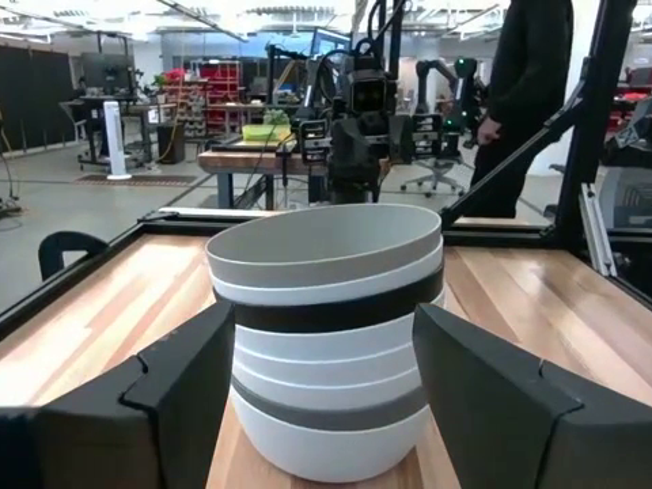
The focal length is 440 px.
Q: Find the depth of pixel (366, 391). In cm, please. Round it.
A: That's 26cm.
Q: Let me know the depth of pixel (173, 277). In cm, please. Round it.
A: About 61cm from the camera.
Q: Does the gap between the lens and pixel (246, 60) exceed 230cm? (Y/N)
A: Y
